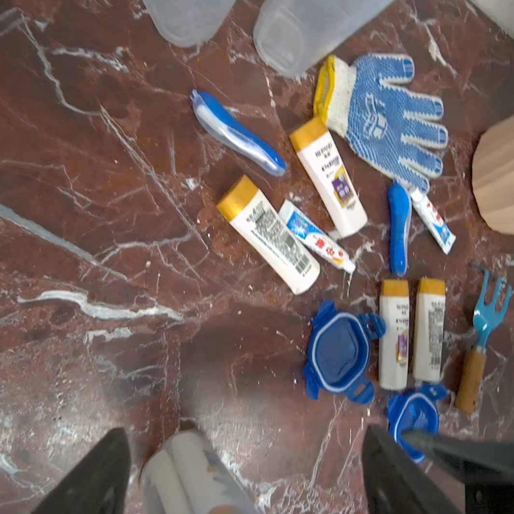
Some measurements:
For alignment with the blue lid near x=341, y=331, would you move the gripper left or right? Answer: The blue lid near x=341, y=331? right.
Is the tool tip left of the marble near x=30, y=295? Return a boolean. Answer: False
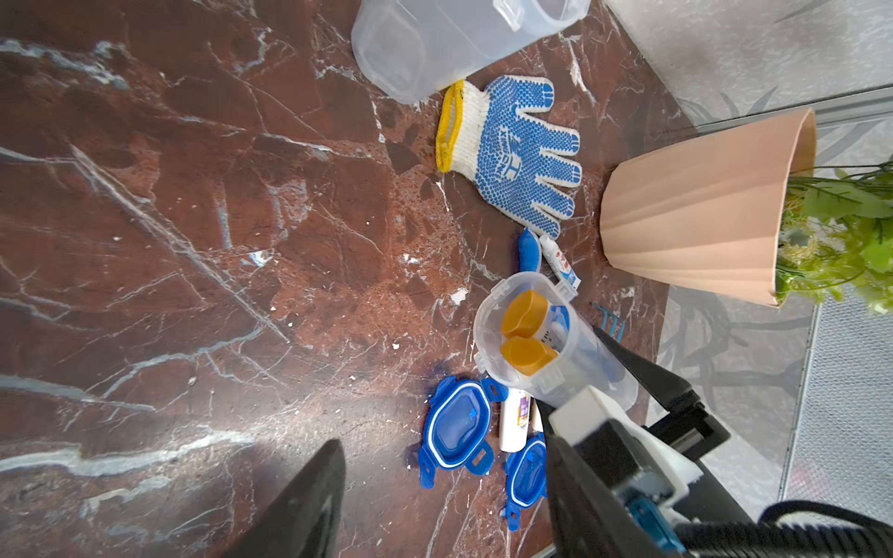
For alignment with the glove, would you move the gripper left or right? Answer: The glove? right.
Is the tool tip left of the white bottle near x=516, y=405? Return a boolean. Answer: True
